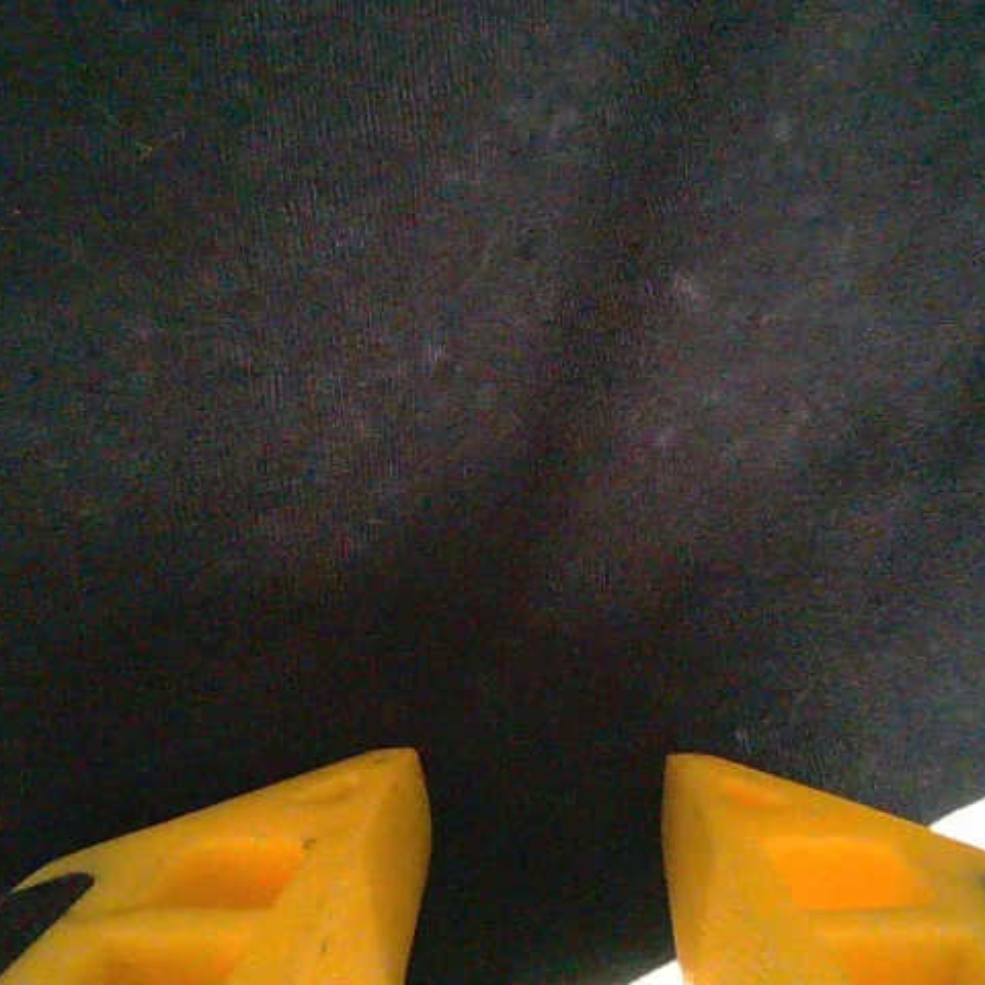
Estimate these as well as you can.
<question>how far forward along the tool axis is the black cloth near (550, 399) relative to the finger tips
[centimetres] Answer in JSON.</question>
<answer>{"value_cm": 2.5}</answer>
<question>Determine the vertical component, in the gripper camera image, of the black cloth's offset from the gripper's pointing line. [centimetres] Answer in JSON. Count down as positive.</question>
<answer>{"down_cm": -3.9}</answer>
